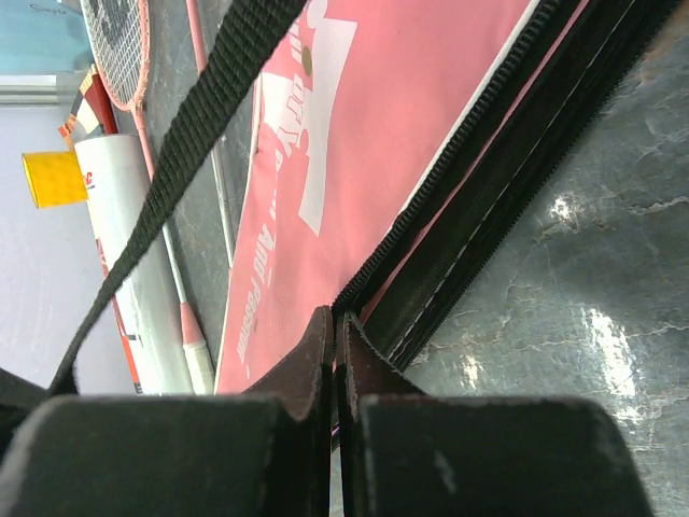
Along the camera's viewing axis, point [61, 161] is 26.3 in out.
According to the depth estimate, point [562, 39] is 4.5 in from the camera.
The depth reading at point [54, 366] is 30.9 in.
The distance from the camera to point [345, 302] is 5.9 in.
